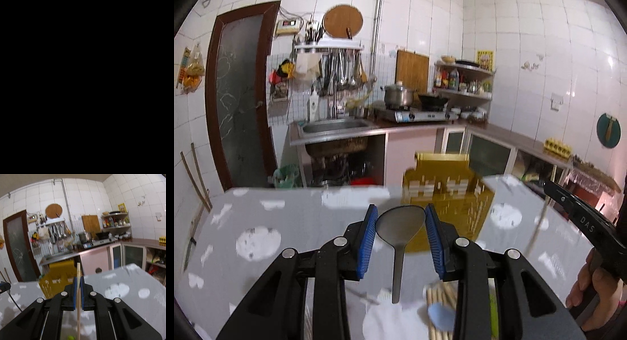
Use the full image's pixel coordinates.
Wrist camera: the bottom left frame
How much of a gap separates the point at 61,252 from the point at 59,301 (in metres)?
1.49

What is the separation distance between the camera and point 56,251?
5.053 ft

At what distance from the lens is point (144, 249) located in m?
0.99

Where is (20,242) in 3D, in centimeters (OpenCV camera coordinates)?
(-130.7, -30.9, 123.9)

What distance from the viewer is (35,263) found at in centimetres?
143.2

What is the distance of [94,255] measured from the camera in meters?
1.32

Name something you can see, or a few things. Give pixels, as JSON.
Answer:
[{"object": "single wooden chopstick", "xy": [78, 301]}]

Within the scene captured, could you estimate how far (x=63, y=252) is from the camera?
1463 millimetres

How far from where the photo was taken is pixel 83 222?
165.8 centimetres

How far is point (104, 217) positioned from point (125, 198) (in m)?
0.84

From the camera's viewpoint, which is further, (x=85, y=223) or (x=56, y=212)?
(x=85, y=223)

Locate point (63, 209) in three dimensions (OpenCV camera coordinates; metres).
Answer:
(-0.397, -1.042, 1.453)

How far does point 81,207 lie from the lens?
1.60 m

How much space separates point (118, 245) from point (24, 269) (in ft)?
6.82

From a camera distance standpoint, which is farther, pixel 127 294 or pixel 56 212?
pixel 56 212

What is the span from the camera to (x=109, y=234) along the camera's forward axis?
1.70 m

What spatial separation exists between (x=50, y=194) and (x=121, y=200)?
1782mm

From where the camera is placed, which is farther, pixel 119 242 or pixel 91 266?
pixel 119 242
